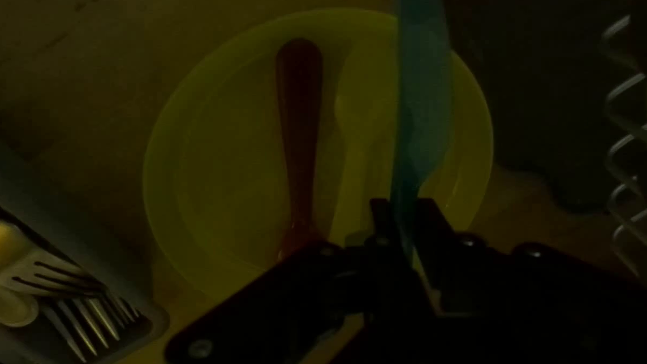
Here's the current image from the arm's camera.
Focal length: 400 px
Query: Work out how far the red spoon at (299, 106) is from the camera's viewpoint. Use a full sentence.
Result: In this image, the depth of the red spoon at (299, 106) is roughly 0.196 meters.
Query: Where along the depth axis is the yellow plate at (229, 149), counting from the camera? Use a full sentence.
Result: The distance between the lens and the yellow plate at (229, 149) is 0.205 meters.
Query: What distance separates the yellow spoon at (358, 144) from the camera? Use a full sentence.
Result: The picture puts the yellow spoon at (358, 144) at a depth of 0.214 meters.
Query: Please compare the spot at (347, 154) and the spot at (512, 33) and say which is nearer to the camera. Use a full sentence.
Result: Comparing the spot at (347, 154) and the spot at (512, 33), the smaller distance from the camera belongs to the spot at (512, 33).
Query: What's the spatial distance between the spot at (228, 136) and the yellow spoon at (358, 144)? Use a full sentence.
Result: Taking depth into account, the spot at (228, 136) and the yellow spoon at (358, 144) are 0.068 meters apart.
Query: I'd like the distance from the camera to the spot at (108, 267). Use a full sentence.
Result: By my estimate, the spot at (108, 267) is 0.179 meters from the camera.
Query: Tell me the distance from the viewpoint to the spot at (493, 166). Use a full sentence.
Result: The distance between the lens and the spot at (493, 166) is 0.251 meters.
